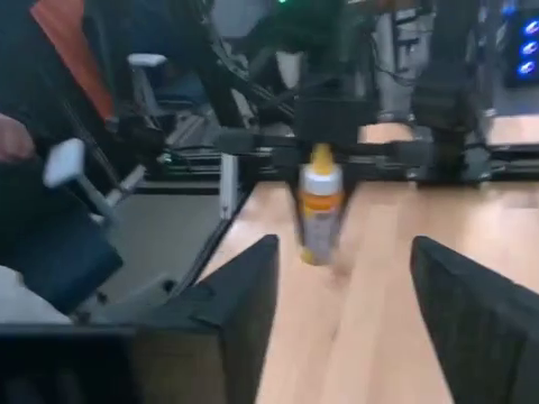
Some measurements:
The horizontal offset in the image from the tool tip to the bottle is 2 mm left.
